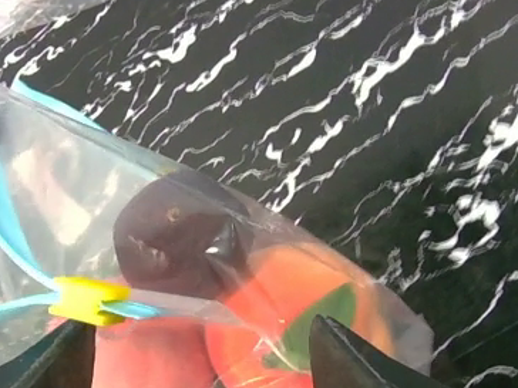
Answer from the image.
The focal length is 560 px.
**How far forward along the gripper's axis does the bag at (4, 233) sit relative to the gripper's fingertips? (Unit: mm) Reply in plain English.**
The along-axis distance from the fingertips to the bag at (4, 233) works out to 16 millimetres.

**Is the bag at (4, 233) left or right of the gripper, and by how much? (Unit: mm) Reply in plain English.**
Measured left/right from the fingertips, the bag at (4, 233) sits 51 millimetres to the left.

